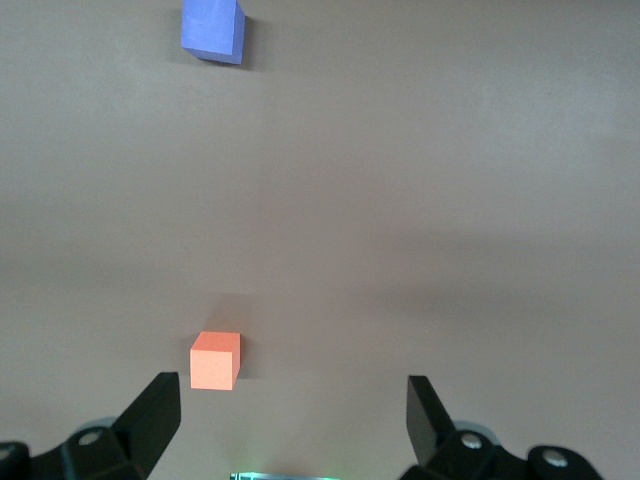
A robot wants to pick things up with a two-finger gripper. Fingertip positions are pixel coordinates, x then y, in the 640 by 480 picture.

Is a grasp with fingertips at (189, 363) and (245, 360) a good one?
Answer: Yes

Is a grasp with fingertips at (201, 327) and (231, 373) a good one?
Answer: No

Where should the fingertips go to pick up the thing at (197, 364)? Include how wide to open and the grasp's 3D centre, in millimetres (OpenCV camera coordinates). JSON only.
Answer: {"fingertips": [[192, 340], [240, 374]], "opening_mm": 90, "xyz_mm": [-160, 176, 584]}

